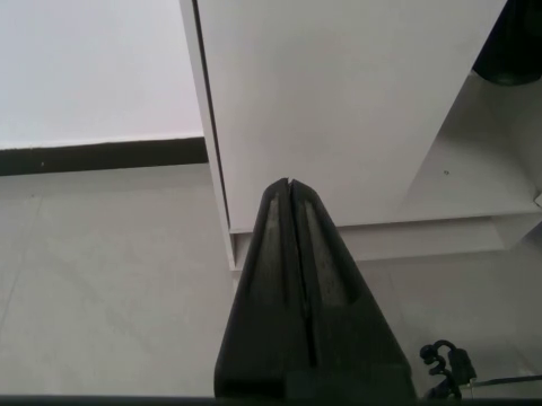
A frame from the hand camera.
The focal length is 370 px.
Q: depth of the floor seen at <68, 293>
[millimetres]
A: 469 mm
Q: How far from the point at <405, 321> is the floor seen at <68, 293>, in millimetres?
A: 439 mm
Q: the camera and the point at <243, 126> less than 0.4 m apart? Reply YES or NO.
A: YES
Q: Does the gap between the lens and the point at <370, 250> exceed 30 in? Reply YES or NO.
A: NO
